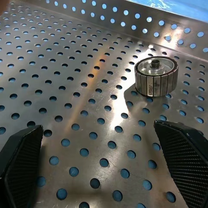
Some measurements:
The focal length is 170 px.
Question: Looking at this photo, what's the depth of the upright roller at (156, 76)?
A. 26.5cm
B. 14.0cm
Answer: B

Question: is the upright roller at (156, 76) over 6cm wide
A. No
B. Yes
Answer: A

